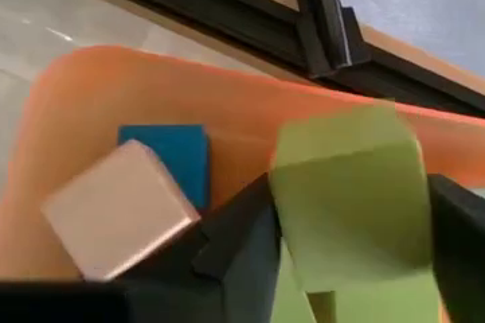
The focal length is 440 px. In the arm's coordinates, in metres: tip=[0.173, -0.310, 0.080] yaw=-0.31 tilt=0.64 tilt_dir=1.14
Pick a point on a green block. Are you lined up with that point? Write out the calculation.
Green block: pixel (349, 198)
Going straight down, the gripper lands at: (349, 195)
Offset right in the image ≈ -0.004 m
Offset up in the image ≈ -0.002 m
Image right, in the arm's axes = (cos(yaw), sin(yaw)) = (cos(-0.31), sin(-0.31)) = (0.952, -0.305)
Image up, in the arm's axes = (-sin(yaw), cos(yaw)) = (0.305, 0.952)
Move = offset right * image right + offset up * image up = -0.004 * (0.952, -0.305) + (-0.002) * (0.305, 0.952) = (-0.004, -0.001) m
Goal = tip + move = (0.173, -0.310) + (-0.004, -0.001) = (0.169, -0.311) m
Distance to move = sqrt((-0.004)^2 + (-0.001)^2) = 0.004 m
Lined up (within 0.02 m)? 0.004 < 0.02, so yes
